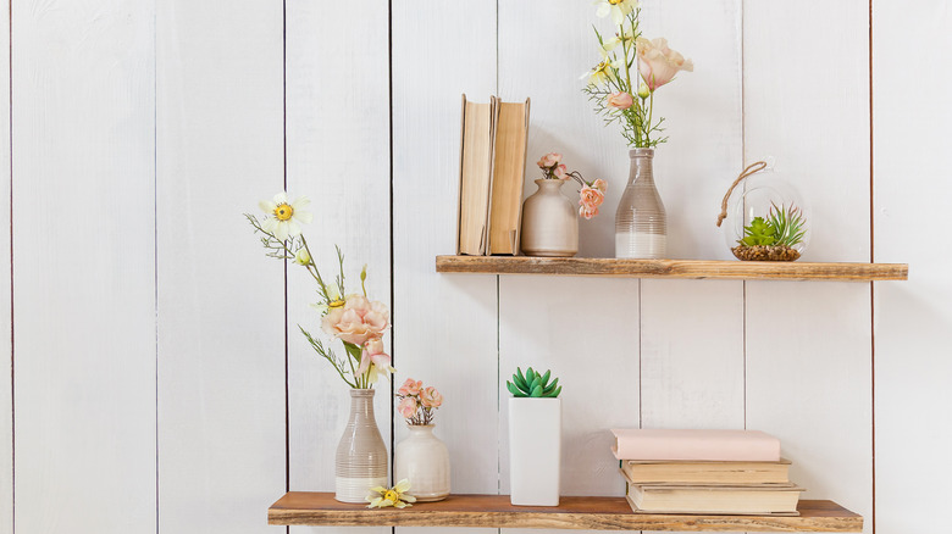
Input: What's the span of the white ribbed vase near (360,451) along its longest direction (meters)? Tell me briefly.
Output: The object referred to as the white ribbed vase near (360,451) is roughly 0.14 m long.
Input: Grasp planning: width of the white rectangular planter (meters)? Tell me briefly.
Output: The width across the white rectangular planter works out to 0.06 m.
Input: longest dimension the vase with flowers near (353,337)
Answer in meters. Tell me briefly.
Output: The overall length of the vase with flowers near (353,337) works out to 0.38 m.
